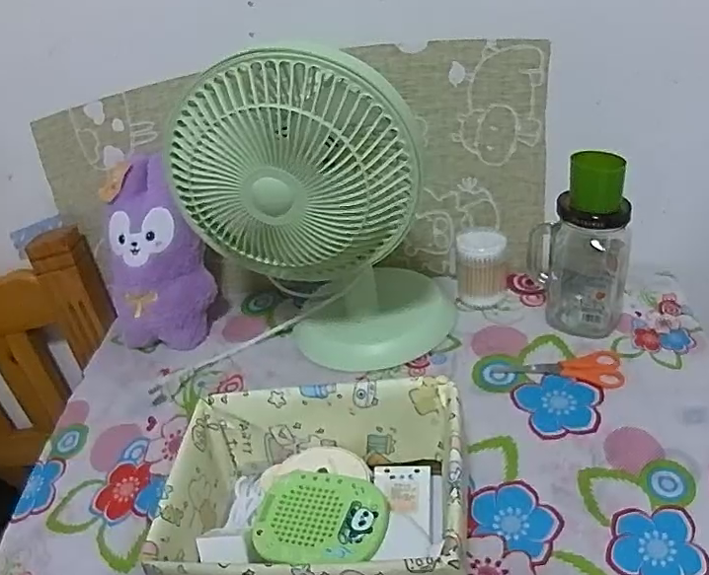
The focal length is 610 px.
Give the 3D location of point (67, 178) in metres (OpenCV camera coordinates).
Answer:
(-0.368, -0.159, 0.718)

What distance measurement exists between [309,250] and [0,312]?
548 millimetres

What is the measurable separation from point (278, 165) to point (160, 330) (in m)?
0.319

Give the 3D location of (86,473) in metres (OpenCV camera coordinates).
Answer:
(-0.278, 0.170, 0.555)

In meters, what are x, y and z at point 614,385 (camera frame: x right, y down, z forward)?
(0.247, 0.087, 0.536)

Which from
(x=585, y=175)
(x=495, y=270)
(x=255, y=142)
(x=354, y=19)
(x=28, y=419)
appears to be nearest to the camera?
(x=255, y=142)

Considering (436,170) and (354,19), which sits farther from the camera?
(436,170)

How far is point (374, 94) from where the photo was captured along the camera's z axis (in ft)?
1.429

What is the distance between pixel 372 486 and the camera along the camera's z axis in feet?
1.309

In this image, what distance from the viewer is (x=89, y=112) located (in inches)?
26.54

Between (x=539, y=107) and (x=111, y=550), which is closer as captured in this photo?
(x=111, y=550)

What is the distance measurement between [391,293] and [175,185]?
0.276 metres

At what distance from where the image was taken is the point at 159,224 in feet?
2.168

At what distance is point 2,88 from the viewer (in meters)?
0.654

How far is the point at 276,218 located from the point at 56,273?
405 mm

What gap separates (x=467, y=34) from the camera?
1.975ft

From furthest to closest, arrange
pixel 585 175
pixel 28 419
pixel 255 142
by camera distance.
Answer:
pixel 28 419
pixel 585 175
pixel 255 142

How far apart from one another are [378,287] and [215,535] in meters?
0.365

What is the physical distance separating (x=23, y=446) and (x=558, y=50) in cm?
99.7

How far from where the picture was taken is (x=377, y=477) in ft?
1.477

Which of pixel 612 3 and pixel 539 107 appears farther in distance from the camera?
pixel 539 107

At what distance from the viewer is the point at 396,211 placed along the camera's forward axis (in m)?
0.491

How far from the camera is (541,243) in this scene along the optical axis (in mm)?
715
